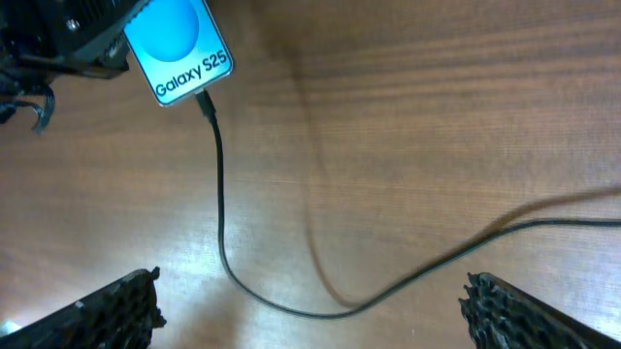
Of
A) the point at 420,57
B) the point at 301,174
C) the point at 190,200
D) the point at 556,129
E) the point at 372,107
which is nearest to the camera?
the point at 556,129

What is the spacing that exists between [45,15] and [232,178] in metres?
0.19

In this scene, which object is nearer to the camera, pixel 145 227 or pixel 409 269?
pixel 409 269

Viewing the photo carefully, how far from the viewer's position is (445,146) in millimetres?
218

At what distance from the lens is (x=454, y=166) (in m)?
0.22

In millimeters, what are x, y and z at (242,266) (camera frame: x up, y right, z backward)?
(-96, -68, -325)

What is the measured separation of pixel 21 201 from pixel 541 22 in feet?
2.52

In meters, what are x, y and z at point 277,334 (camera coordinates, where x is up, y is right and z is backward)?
(-0.162, -0.031, -0.315)

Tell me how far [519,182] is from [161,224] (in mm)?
364

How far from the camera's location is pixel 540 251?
19.9cm

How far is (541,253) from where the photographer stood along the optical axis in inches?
7.86

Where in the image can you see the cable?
[222, 213]

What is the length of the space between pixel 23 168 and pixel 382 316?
63.5 cm

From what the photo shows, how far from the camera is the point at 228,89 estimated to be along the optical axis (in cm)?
30.2

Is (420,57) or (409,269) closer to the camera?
(420,57)

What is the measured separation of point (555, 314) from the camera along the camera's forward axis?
0.223ft

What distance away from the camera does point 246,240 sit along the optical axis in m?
0.32

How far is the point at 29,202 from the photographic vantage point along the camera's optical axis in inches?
21.56
